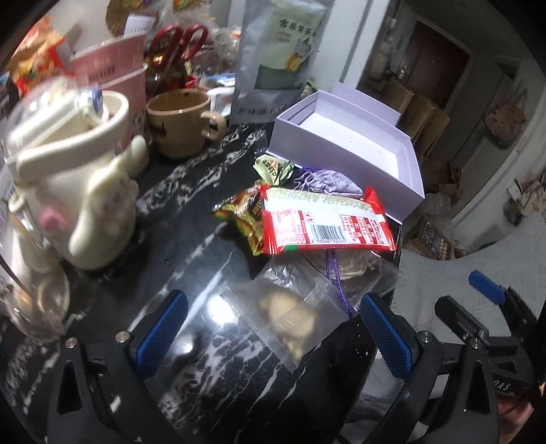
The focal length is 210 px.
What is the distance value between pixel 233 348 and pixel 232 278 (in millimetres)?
62

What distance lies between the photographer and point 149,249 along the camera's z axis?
17.7cm

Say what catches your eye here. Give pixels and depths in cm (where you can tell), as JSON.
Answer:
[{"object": "clear zip bag", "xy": [290, 314]}, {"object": "purple pouch", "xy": [328, 181], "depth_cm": 18.7}, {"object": "cream teapot", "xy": [78, 191]}, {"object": "green wrapper", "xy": [273, 167], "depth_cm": 23.8}, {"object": "brown mug", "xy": [181, 123], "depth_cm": 20.2}, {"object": "pink cup", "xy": [113, 68]}]

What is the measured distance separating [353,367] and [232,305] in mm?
124

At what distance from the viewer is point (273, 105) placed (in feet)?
1.046

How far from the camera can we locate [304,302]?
147 millimetres

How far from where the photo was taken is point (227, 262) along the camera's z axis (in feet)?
0.615

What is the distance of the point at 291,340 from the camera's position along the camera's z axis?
0.144m

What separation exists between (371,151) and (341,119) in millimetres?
97

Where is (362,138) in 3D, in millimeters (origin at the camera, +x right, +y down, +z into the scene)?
(191, -194, 381)

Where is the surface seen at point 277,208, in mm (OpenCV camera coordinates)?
(4, -16, 149)

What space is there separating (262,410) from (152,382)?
0.091 metres

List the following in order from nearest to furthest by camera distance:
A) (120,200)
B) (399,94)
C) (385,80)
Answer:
(120,200), (399,94), (385,80)

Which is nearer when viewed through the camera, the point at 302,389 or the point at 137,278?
the point at 302,389

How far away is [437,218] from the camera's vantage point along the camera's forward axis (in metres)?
1.213

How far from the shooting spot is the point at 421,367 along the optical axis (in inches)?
1.89

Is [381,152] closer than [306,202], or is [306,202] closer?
[306,202]

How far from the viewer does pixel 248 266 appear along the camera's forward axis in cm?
19.0
